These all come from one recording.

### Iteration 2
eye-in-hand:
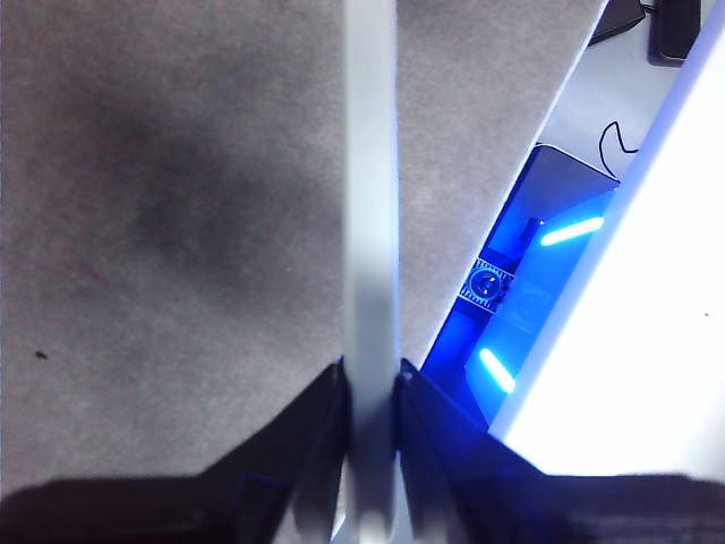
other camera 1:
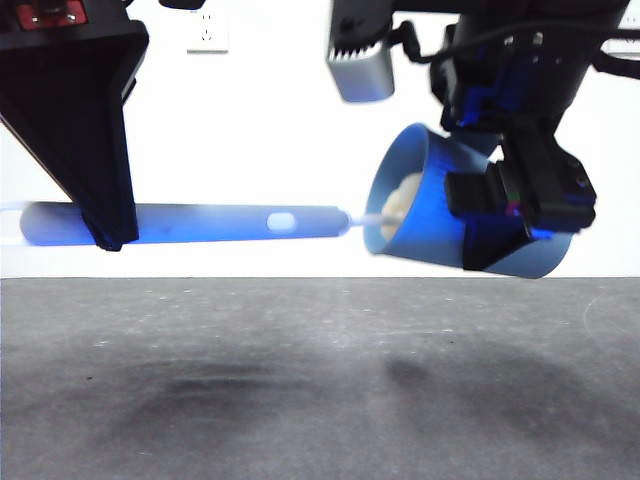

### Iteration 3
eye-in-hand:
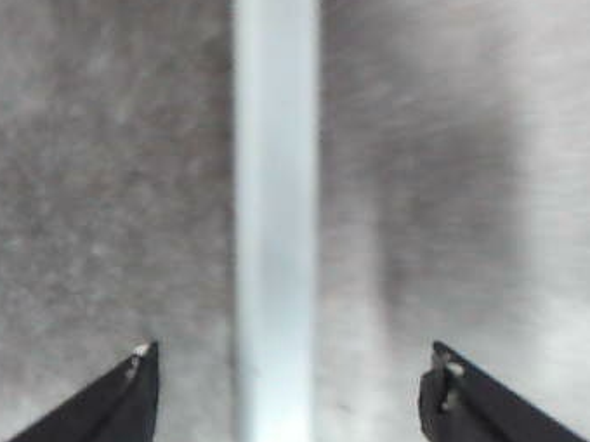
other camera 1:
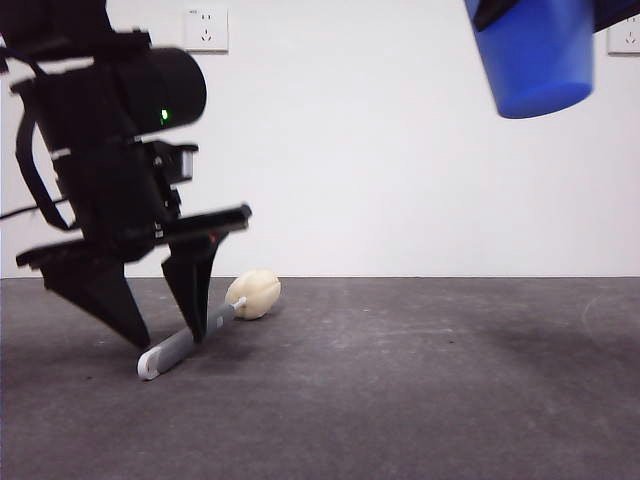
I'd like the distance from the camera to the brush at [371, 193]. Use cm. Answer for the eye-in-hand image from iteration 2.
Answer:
10.6
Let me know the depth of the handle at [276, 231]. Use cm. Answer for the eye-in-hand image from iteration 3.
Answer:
13.3
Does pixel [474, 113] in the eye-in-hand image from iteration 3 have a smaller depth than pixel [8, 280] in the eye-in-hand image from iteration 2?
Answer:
Yes
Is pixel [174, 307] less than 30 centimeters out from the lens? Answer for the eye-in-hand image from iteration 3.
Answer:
Yes
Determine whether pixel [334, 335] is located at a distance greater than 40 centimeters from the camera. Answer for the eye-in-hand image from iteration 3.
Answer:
No
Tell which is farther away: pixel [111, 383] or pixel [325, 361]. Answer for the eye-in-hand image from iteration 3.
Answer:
pixel [325, 361]
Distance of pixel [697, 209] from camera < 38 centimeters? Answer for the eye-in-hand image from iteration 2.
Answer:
Yes
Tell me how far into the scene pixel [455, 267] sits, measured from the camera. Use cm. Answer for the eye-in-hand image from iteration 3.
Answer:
15.9
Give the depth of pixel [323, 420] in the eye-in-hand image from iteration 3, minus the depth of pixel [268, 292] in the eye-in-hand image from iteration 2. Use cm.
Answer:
-7.8
